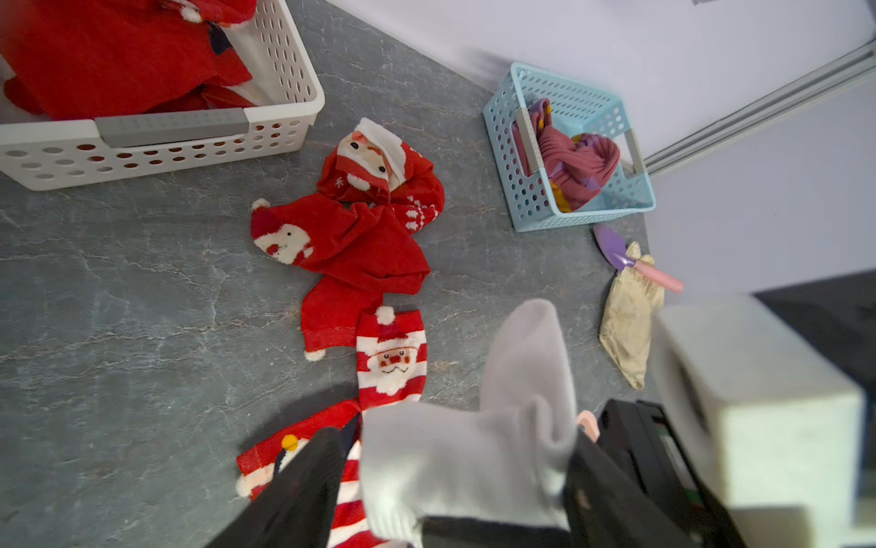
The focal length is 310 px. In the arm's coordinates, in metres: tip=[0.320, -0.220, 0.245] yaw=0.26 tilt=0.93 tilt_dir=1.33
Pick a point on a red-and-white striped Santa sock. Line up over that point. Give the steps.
Red-and-white striped Santa sock: pixel (391, 361)
Where the gripper would land: (307, 400)
Gap right in the image ~ 0.074 m
Gap up in the image ~ 0.032 m
Image right, in the arm's axes = (cos(yaw), sin(yaw)) = (cos(0.26), sin(0.26)) = (0.966, 0.257)
Image up, in the arm's axes = (-sin(yaw), cos(yaw)) = (-0.257, 0.966)
Move = gap right * image right + gap up * image up = 0.074 * (0.966, 0.257) + 0.032 * (-0.257, 0.966) = (0.063, 0.050) m
Goal = tip + move = (0.320, -0.220) + (0.063, 0.050) = (0.383, -0.170) m
Distance to move = sqrt(0.063**2 + 0.050**2) = 0.080 m
Lined up before the move (within 0.02 m)? 0.080 >= 0.02, so no
